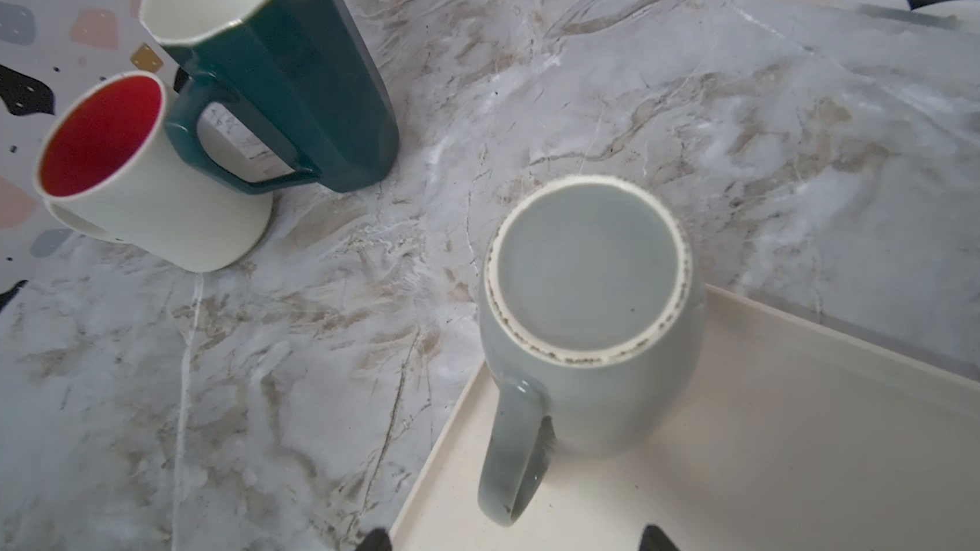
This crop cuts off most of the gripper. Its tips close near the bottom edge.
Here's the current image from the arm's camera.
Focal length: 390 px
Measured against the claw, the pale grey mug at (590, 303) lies right.
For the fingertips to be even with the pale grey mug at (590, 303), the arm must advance 2.7 cm.
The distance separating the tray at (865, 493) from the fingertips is 15.1 cm.
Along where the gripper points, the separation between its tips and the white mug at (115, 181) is 14.0 cm.
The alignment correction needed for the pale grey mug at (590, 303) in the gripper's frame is 1.8 cm right and 4.9 cm up.
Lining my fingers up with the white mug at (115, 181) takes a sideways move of 20.2 cm left.
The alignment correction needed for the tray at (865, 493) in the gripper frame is 13.8 cm right and 3.7 cm down.
